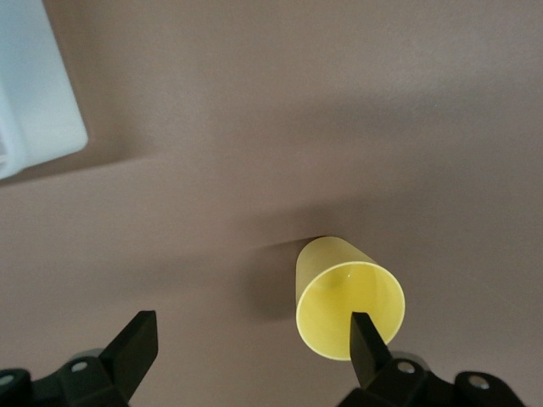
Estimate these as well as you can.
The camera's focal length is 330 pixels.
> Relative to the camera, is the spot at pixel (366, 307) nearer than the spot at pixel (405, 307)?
yes
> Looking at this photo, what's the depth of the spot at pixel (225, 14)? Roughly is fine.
~25cm
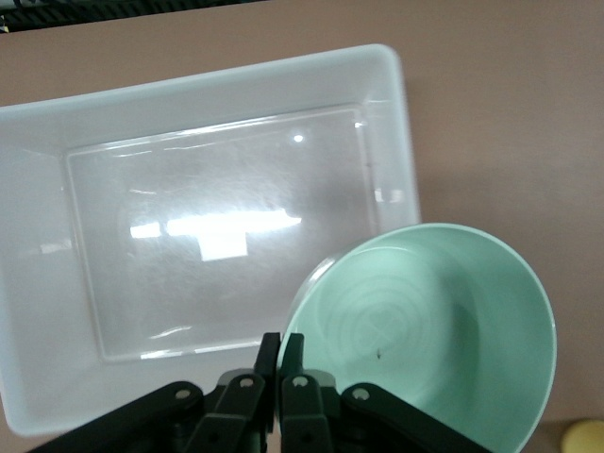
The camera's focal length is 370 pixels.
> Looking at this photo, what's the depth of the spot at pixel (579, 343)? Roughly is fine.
~35cm
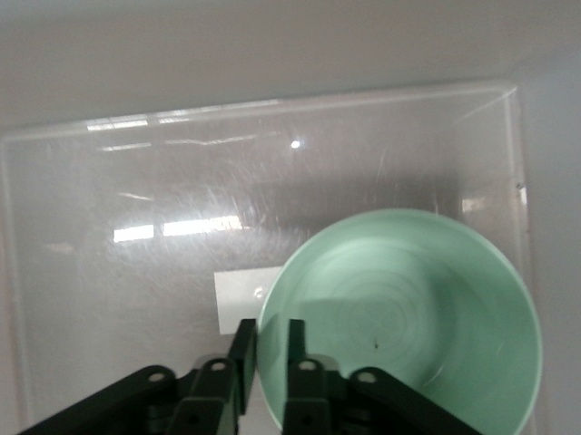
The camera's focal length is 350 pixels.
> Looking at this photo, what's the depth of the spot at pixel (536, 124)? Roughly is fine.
~18cm
